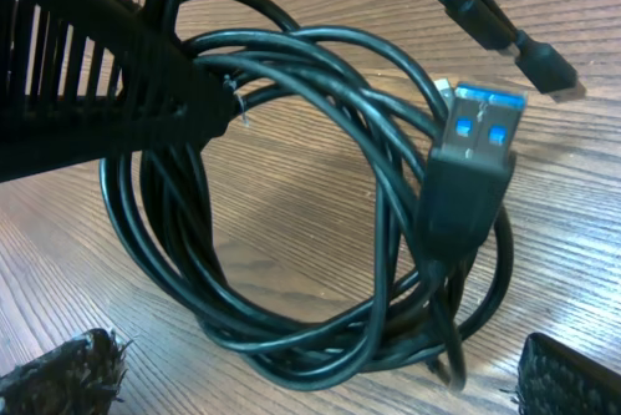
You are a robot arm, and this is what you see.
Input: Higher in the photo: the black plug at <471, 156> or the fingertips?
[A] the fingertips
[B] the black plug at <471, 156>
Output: B
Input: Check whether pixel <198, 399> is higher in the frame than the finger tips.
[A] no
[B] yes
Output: A
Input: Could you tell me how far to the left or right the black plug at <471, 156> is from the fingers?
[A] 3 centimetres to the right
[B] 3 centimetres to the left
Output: A
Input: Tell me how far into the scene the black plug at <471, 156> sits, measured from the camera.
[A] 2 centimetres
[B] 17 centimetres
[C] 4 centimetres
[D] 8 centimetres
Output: D
